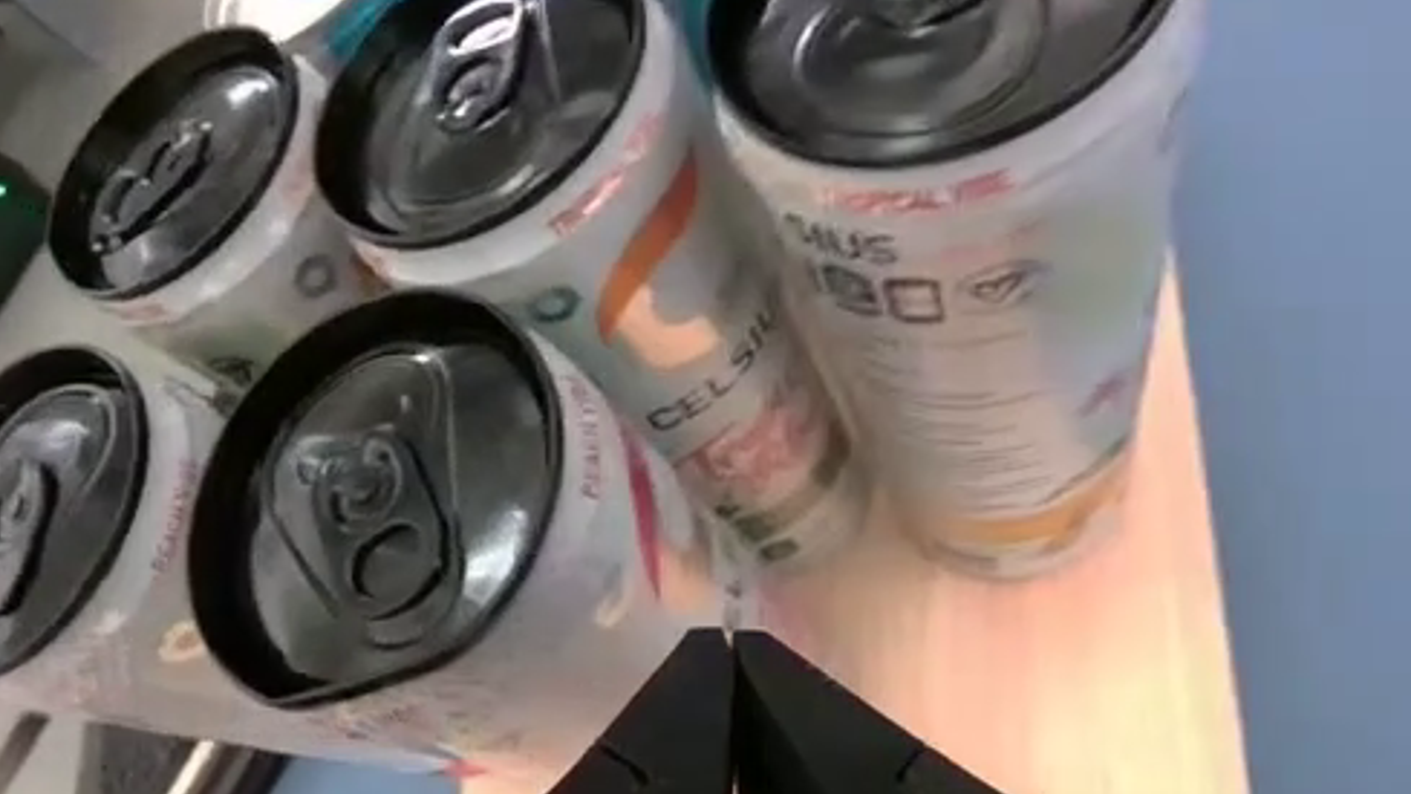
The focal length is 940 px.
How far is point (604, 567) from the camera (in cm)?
11.9
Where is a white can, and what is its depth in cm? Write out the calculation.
Pixel: (197, 238)
Endpoints: (93, 300), (310, 142)
Span in the image = sqrt((310 - 93)^2 + (300 - 142)^2) = 268 px
Real span: about 4.2 cm
Distance from the camera = focal length * real span / span in the image = 940 * 4.2 / 268 = 14.7 cm
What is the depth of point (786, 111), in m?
0.114
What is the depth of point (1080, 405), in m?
0.158
